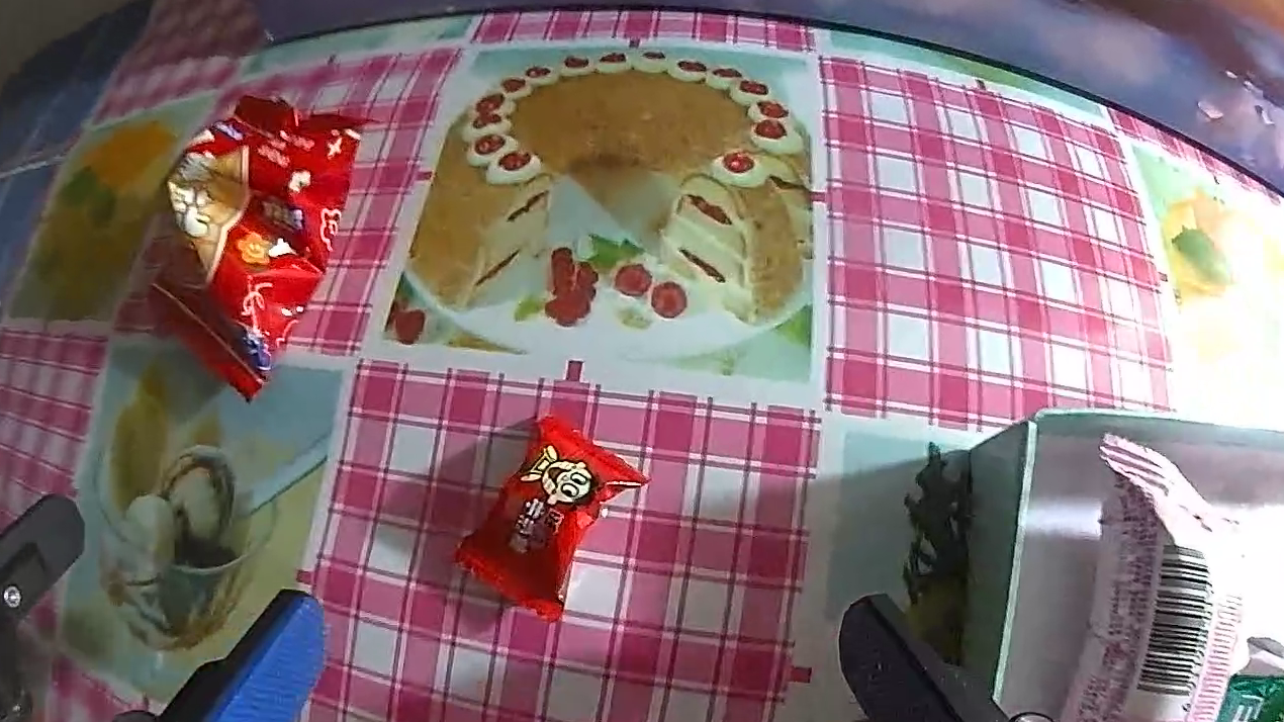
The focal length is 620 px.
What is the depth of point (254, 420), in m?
0.168
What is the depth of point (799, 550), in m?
0.134
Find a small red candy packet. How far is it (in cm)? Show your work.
Pixel: (553, 497)
Edges: (502, 593), (596, 446)
Apparent size = sqrt((596 - 502)**2 + (593 - 446)**2) = 174 px
True size ~ 4.0 cm
Depth = focal length * true size / apparent size = 620 * 4.0 / 174 = 14.3 cm
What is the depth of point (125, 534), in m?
0.167
